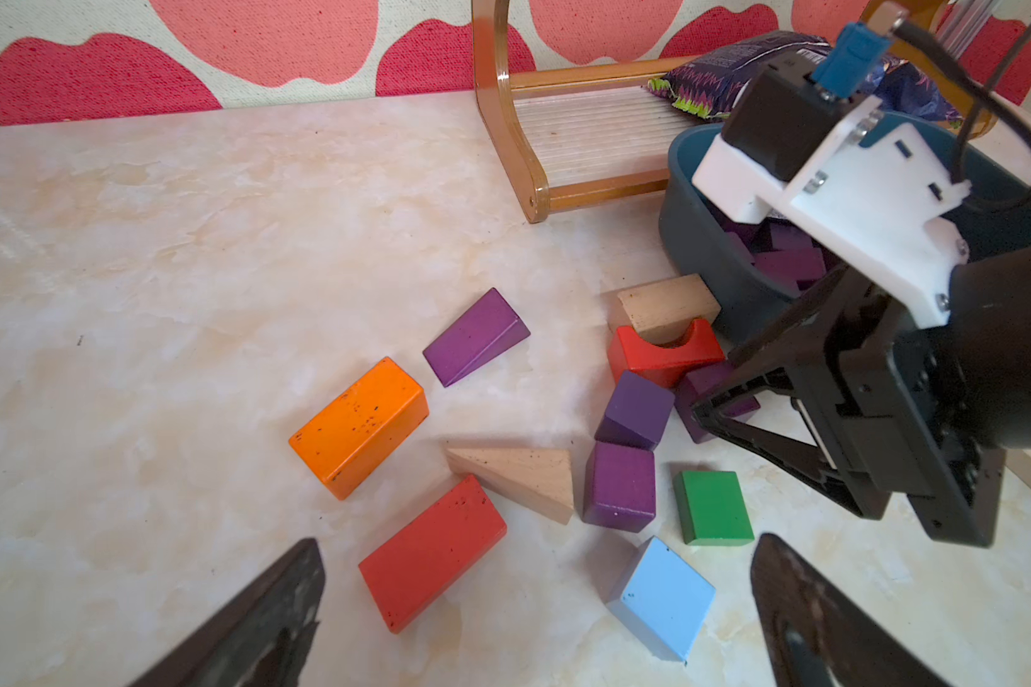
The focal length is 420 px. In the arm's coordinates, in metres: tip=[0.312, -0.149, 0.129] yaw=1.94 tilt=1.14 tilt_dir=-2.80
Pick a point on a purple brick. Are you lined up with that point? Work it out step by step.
Purple brick: at (491, 327)
Going straight down, the gripper lands at: (514, 612)
Error right in the picture ≈ -0.017 m
Error up in the picture ≈ 0.132 m
Picture right, in the arm's axes = (cos(yaw), sin(yaw)) = (cos(1.94), sin(1.94)) = (-0.361, 0.933)
Picture up, in the arm's axes = (-sin(yaw), cos(yaw)) = (-0.933, -0.361)
Move = error right × picture right + error up × picture up = -0.017 × (-0.361, 0.933) + 0.132 × (-0.933, -0.361) = (-0.117, -0.064) m
New position = tip + move = (0.312, -0.149) + (-0.117, -0.064) = (0.195, -0.213) m
Length of the move = √((-0.117)² + (-0.064)²) = 0.133 m
Lined up (within 0.02 m)? 0.133 ≥ 0.02, so no
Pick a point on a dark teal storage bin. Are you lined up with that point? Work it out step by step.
Dark teal storage bin: at (751, 298)
Going straight down, the gripper lands at: (514, 612)
Error right in the picture ≈ 0.128 m
Error up in the picture ≈ 0.135 m
Picture right, in the arm's axes = (cos(yaw), sin(yaw)) = (cos(1.94), sin(1.94)) = (-0.361, 0.933)
Picture up, in the arm's axes = (-sin(yaw), cos(yaw)) = (-0.933, -0.361)
Move = error right × picture right + error up × picture up = 0.128 × (-0.361, 0.933) + 0.135 × (-0.933, -0.361) = (-0.172, 0.071) m
New position = tip + move = (0.312, -0.149) + (-0.172, 0.071) = (0.140, -0.078) m
Length of the move = √((-0.172)² + 0.071²) = 0.186 m
Lined up (within 0.02 m)? 0.186 ≥ 0.02, so no
